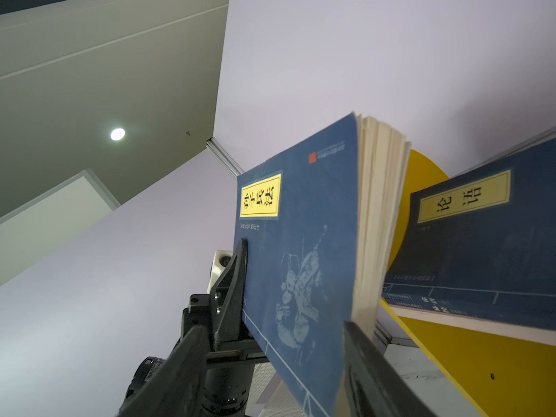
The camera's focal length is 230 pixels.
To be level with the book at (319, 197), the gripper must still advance 4.8 cm.
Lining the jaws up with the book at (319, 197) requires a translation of 2.6 cm to the right and 3.5 cm up.
